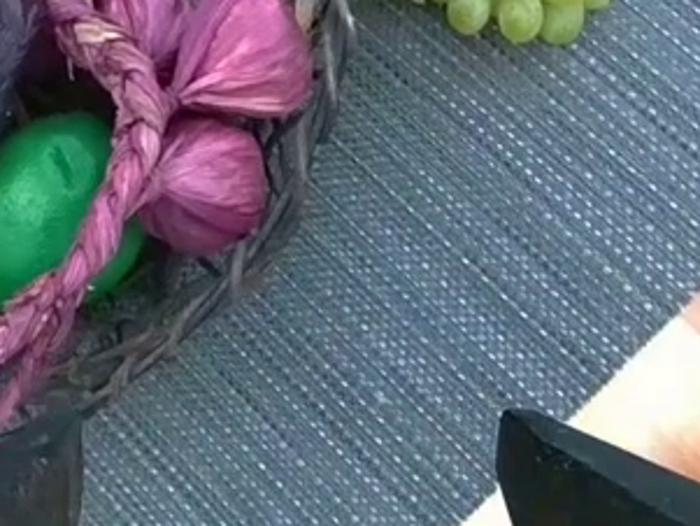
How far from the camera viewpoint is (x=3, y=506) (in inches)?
2.71

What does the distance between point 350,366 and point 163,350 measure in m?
0.124

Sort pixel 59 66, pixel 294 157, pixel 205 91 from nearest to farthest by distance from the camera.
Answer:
1. pixel 294 157
2. pixel 205 91
3. pixel 59 66

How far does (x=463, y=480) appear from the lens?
1.025ft

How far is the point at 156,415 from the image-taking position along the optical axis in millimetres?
318

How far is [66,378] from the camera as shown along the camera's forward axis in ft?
0.724

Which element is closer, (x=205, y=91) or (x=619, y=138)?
(x=205, y=91)

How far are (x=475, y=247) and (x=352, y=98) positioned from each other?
0.083 meters

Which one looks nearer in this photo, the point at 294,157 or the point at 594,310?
the point at 294,157

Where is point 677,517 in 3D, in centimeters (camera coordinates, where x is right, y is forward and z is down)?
(3.1, 7.6, 2.4)

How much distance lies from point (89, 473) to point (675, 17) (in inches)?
12.29

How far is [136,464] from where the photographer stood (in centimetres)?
31.6

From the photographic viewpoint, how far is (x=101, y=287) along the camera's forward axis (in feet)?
0.927

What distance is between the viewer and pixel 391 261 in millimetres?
326

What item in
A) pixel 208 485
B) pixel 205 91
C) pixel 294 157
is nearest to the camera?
pixel 294 157

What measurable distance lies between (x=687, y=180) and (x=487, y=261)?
0.084 meters

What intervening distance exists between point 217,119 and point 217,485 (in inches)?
6.09

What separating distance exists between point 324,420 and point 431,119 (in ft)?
0.443

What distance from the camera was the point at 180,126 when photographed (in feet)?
0.833

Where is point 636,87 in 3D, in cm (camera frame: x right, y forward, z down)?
(11.4, 33.4, -7.1)

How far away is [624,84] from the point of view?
0.334m

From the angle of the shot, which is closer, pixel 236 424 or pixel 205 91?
pixel 205 91

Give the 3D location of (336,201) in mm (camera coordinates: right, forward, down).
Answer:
(-7, 330, -26)
